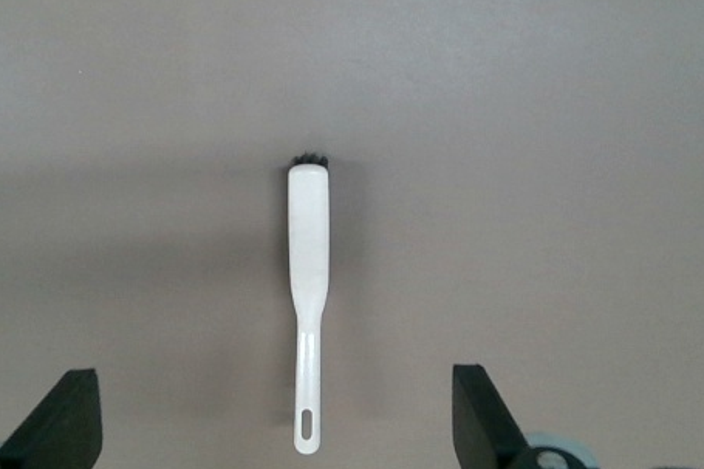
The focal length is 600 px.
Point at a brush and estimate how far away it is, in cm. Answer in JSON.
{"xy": [307, 175], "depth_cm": 57.8}
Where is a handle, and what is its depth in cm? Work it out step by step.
Location: (307, 345)
Opposite edges: (307, 328), (307, 454)
Size in the image = 454 - 328 = 126 px
True size ≈ 11.9 cm
Distance = focal length × true size / size in the image = 600 × 11.9 / 126 = 56.7 cm
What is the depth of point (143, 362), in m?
0.655
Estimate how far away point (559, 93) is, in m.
0.602
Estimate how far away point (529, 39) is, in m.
0.596
